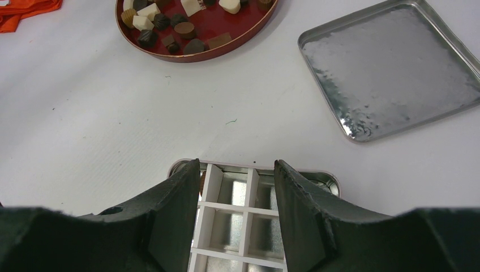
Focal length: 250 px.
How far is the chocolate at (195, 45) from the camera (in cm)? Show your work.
True span: about 3.2 cm
Edges: (184, 48), (204, 44)
Span in pixels = sqrt((204 - 184)^2 + (48 - 44)^2) = 20 px
Distance from the camera = focal length * true span / span in pixels = 250 * 3.2 / 20 = 40.0 cm
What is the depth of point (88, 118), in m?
0.39
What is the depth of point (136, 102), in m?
0.38
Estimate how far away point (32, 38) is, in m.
0.49
